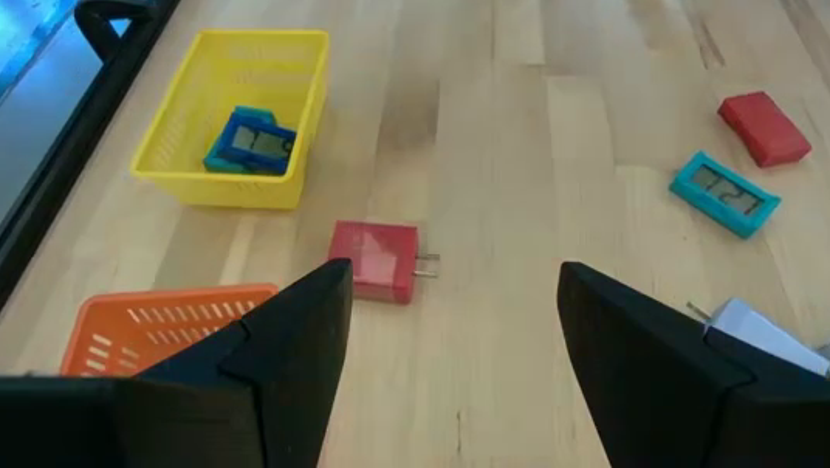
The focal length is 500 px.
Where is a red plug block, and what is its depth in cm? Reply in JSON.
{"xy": [771, 137], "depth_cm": 37.4}
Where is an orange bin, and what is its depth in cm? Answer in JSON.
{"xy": [140, 326], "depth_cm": 29.6}
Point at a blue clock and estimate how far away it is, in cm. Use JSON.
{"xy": [709, 186], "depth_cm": 35.6}
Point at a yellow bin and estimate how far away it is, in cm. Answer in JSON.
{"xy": [250, 67], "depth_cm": 43.5}
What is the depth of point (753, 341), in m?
0.279
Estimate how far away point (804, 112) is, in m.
0.409
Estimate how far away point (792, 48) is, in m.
0.452
